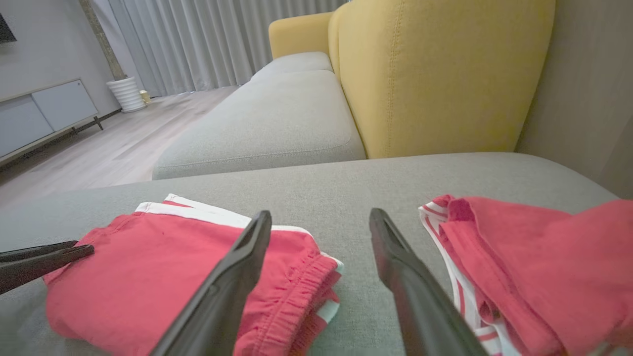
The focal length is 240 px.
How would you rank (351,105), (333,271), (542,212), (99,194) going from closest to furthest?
(333,271), (542,212), (99,194), (351,105)

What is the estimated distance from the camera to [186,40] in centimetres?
322.0

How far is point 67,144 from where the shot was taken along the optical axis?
2.149 meters

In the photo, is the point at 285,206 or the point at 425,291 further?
the point at 285,206

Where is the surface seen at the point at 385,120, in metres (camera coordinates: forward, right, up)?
(0.506, 0.144, 0.161)

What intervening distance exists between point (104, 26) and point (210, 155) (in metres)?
3.799

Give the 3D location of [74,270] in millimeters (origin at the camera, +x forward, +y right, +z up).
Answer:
(230, -239, -72)

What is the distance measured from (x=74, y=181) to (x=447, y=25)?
2.003m

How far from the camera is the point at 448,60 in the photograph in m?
0.411

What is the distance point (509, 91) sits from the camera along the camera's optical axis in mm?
439

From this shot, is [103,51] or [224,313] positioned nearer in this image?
[224,313]

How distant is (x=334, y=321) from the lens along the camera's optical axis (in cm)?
19.0

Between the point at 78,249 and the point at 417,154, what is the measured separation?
0.553 metres

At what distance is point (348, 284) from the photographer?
0.699 feet

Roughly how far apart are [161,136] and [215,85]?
78.18 inches

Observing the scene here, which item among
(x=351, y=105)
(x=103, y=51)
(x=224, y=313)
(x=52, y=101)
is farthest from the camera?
(x=103, y=51)

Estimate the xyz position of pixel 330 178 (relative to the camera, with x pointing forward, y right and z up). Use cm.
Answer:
(37.1, 2.0, 3.0)

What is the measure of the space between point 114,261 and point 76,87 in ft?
9.589

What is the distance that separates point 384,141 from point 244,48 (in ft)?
11.521

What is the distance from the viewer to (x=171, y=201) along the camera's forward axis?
1.111 feet

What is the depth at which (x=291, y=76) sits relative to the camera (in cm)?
123.2

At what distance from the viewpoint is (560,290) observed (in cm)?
14.2

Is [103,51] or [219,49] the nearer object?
[103,51]
